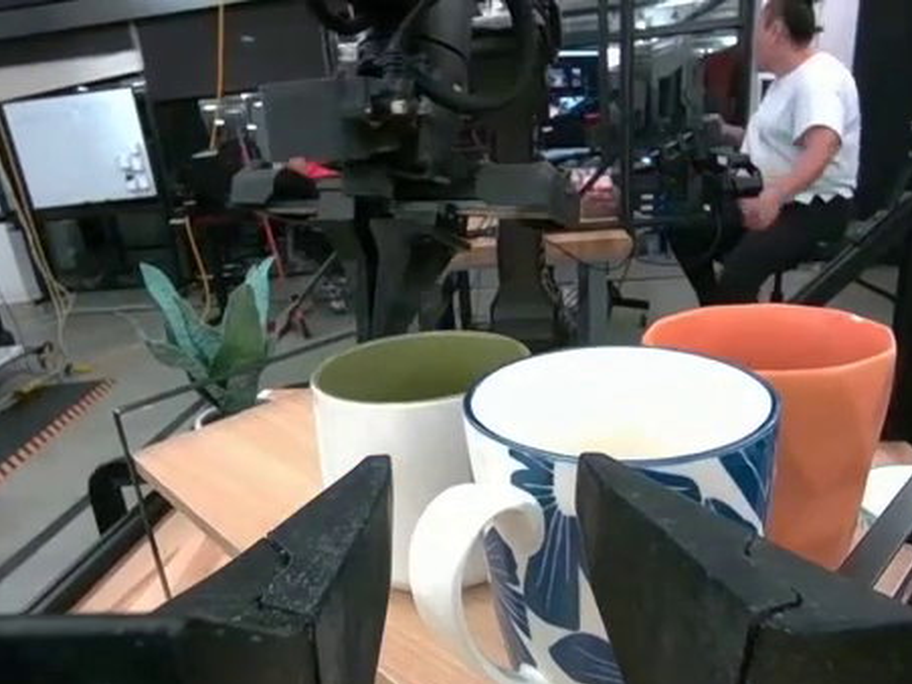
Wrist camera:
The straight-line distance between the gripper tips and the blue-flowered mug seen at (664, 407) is 10.1 centimeters.
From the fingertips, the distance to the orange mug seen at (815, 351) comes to 21.2 centimeters.
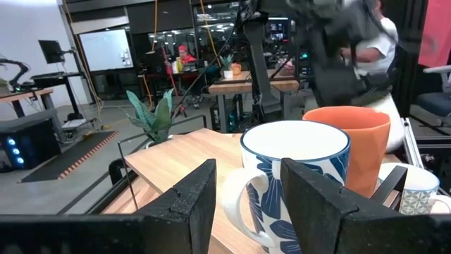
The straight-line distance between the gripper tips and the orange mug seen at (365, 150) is 16.4 centimeters.
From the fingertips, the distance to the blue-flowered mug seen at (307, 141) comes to 8.2 centimeters.
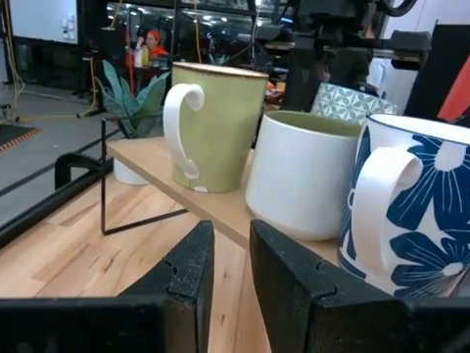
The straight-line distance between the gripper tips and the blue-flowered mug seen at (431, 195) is 12.1 centimeters.
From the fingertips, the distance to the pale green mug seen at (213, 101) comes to 19.7 centimeters.
